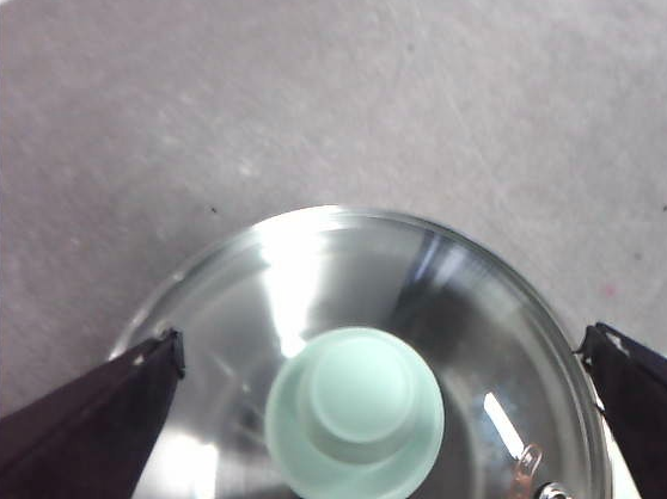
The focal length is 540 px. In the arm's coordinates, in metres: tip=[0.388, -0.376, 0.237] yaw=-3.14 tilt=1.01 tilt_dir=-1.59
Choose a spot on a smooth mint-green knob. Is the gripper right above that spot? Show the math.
Smooth mint-green knob: pixel (354, 418)
Spot straight below the gripper: (387, 370)
Gap right in the image ~ -0.008 m
Gap up in the image ~ -0.011 m
Image right, in the arm's axes = (cos(yaw), sin(yaw)) = (cos(-3.14), sin(-3.14)) = (-1.000, -0.002)
Image up, in the arm's axes = (-sin(yaw), cos(yaw)) = (0.002, -1.000)
Move = gap right * image right + gap up * image up = -0.008 * (-1.000, -0.002) + (-0.011) * (0.002, -1.000) = (0.008, 0.011) m
Target = tip + move = (0.388, -0.376) + (0.008, 0.011) = (0.396, -0.365) m
Length of the move = sqrt(0.008**2 + 0.011**2) = 0.014 m
Lined up (within 0.02 m)? 0.014 < 0.02, so yes
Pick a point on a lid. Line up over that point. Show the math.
Lid: pixel (308, 272)
Spot straight below the gripper: (387, 370)
Gap right in the image ~ -0.026 m
Gap up in the image ~ 0.048 m
Image right, in the arm's axes = (cos(yaw), sin(yaw)) = (cos(-3.14), sin(-3.14)) = (-1.000, -0.002)
Image up, in the arm's axes = (-sin(yaw), cos(yaw)) = (0.002, -1.000)
Move = gap right * image right + gap up * image up = -0.026 * (-1.000, -0.002) + 0.048 * (0.002, -1.000) = (0.026, -0.048) m
Target = tip + move = (0.388, -0.376) + (0.026, -0.048) = (0.414, -0.424) m
Length of the move = sqrt(0.026**2 + (-0.048)**2) = 0.055 m
Already lined up (within 0.02 m)? 0.055 >= 0.02, so no
